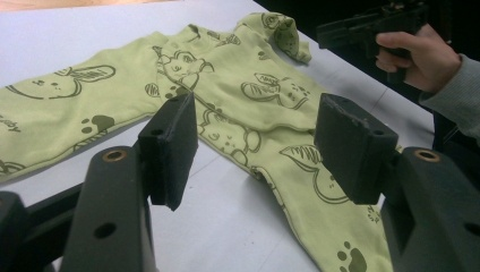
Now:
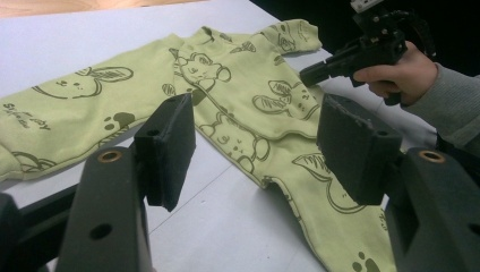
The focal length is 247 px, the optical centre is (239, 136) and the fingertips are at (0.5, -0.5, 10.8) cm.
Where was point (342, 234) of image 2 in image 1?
[328, 223]
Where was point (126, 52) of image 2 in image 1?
[108, 50]
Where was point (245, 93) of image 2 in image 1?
[230, 87]
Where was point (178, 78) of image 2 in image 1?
[161, 77]
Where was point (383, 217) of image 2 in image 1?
[373, 210]
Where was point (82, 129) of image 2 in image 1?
[56, 131]
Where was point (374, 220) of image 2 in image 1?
[361, 211]
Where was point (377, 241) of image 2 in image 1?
[363, 232]
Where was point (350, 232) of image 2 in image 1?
[336, 222]
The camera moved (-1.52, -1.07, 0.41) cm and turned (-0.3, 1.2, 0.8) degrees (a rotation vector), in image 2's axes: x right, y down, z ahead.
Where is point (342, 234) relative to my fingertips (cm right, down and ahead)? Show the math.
Same point in image 1: (328, 223)
Lens distortion: small
Without the rotation = (328, 223) rotated by (0.3, -1.2, -0.8) degrees = (323, 220)
Parallax in x = 323 − 342 = -19 px
Pixels from centre = 323 − 239 = 84 px
Depth = (focal length × move right − pixels from centre × move ahead) / parallax = (247 × (-1.52) − 84 × 0.41) / (-19) = (-375.44 − 34.44) / (-19) = -409.88 / (-19) = 21.6 cm
Right of the camera = (x − centre x) × depth / focal length = (342 − 239) × 21.6 / 247 = 9.0 cm
Down from the camera = (y − centre y) × depth / focal length = (234 − 136) × 21.6 / 247 = 8.6 cm
Offset = (right, down, depth) − fingertips = (9.0, 8.6, 21.6) − (0.5, -0.5, 10.8) = (8.5, 9.1, 10.8) cm
Would closing now pinch that exact spot? no
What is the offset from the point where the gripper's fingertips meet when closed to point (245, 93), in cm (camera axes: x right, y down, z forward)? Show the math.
Same point in image 1: (230, 87)
Lens distortion: small, but the parallax is too slight for a reliable depth
Estimated depth ≈ 31.2 cm
Right of the camera ≈ 0.6 cm
Down from the camera ≈ -5.4 cm
Offset = (right, down, depth) − fingertips = (0.6, -5.4, 31.2) − (0.5, -0.5, 10.8) = (0.1, -4.9, 20.4) cm
Would closing now pinch that exact spot? no
